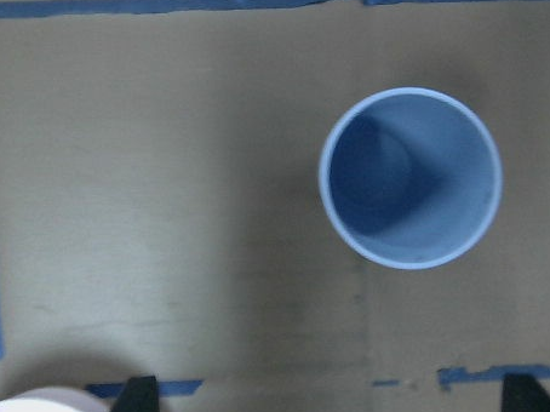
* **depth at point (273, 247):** 351 mm
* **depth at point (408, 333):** 356 mm
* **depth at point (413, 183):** 338 mm
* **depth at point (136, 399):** 134 mm
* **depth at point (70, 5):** 336 mm
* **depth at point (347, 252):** 351 mm
